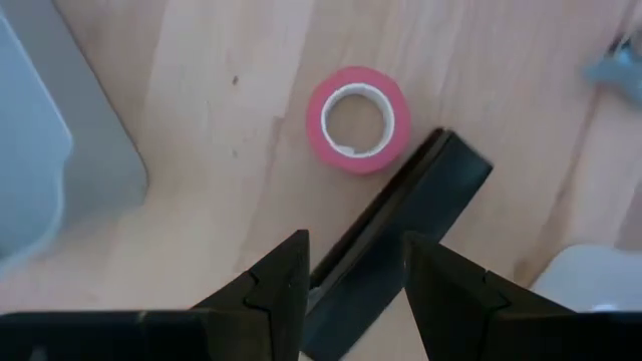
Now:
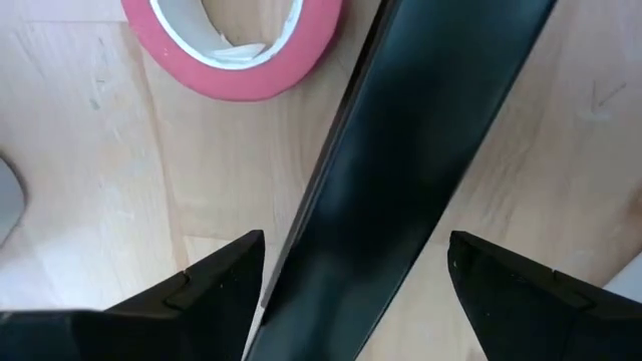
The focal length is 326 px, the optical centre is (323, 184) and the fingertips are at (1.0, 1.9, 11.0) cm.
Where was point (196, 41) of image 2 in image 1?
[331, 138]
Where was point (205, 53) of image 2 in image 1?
[334, 144]
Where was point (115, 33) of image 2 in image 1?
[272, 121]
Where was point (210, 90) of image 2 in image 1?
[330, 162]
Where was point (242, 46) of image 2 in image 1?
[346, 147]
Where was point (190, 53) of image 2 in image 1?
[329, 142]
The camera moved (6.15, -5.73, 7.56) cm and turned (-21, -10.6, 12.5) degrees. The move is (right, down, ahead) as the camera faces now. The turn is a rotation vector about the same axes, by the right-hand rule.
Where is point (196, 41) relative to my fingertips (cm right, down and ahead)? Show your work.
In image 1: (331, 138)
Lens distortion: small
With the camera's turn undone = (331, 138) rotated by (21, 10.6, -12.5) degrees = (371, -7)
Shift in x = 371 − 196 = 175 px
Pixels from centre = 371 − 323 = 48 px
Depth = (focal length × move right − pixels from centre × move ahead) ÷ shift = (326 × 6.15 − 48 × 7.56) ÷ 175 = (2004.9 − 362.88) ÷ 175 = 1642.02 ÷ 175 = 9.4 cm
Right of the camera = (x − centre x) × depth ÷ focal length = (196 − 323) × 9.4 ÷ 326 = -3.7 cm
Down from the camera = (y − centre y) × depth ÷ focal length = (41 − 184) × 9.4 ÷ 326 = -4.1 cm
From the fingertips = (right, down, depth) − fingertips = (-3.7, -4.1, 9.4) − (1.0, 1.9, 11.0) = (-4.7, -6.0, -1.6) cm
If I closed now, would that point be between the fingertips? no
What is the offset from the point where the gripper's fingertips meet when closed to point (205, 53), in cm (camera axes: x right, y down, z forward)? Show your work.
In image 1: (334, 144)
Lens distortion: small
With the camera's turn undone = (334, 144) rotated by (21, 10.6, -12.5) degrees = (376, 0)
Shift in x = 376 − 205 = 171 px
Pixels from centre = 376 − 323 = 53 px
Depth = (focal length × move right − pixels from centre × move ahead) ÷ shift = (326 × 6.15 − 53 × 7.56) ÷ 171 = (2004.9 − 400.68) ÷ 171 = 1604.22 ÷ 171 = 9.4 cm
Right of the camera = (x − centre x) × depth ÷ focal length = (205 − 323) × 9.4 ÷ 326 = -3.4 cm
Down from the camera = (y − centre y) × depth ÷ focal length = (53 − 184) × 9.4 ÷ 326 = -3.8 cm
From the fingertips = (right, down, depth) − fingertips = (-3.4, -3.8, 9.4) − (1.0, 1.9, 11.0) = (-4.4, -5.7, -1.6) cm
If I closed now, would that point be between the fingertips? no
